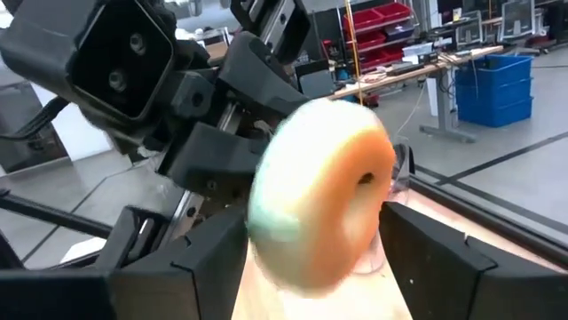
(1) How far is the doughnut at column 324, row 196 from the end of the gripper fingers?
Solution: 2.5 cm
